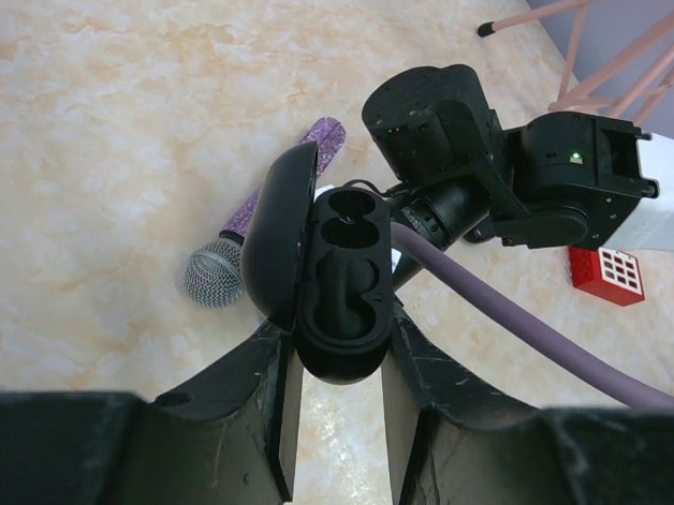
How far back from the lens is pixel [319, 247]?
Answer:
~0.12 m
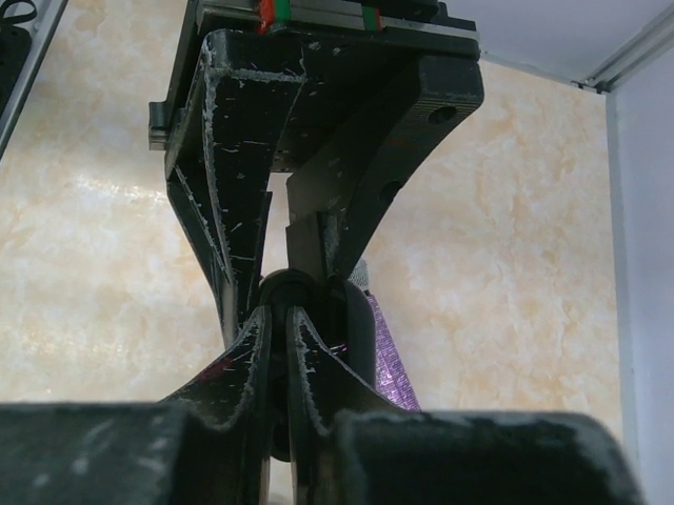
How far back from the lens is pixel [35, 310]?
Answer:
~0.39 m
